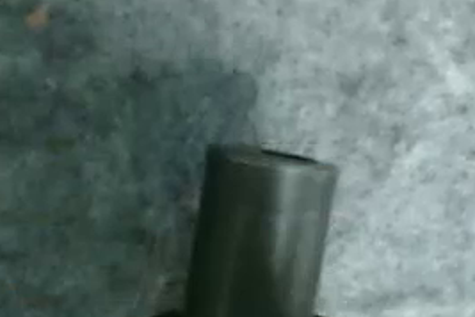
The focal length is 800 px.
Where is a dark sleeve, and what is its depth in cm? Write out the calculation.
Location: (258, 259)
Edge pixels: (189, 272), (317, 293)
Size in pixels = sqrt((317 - 189)**2 + (293 - 272)**2) = 130 px
True size ~ 1.9 cm
Depth = focal length * true size / size in pixels = 800 * 1.9 / 130 = 11.7 cm
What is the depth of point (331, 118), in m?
0.144
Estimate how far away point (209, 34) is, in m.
0.139
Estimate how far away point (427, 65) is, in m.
0.149
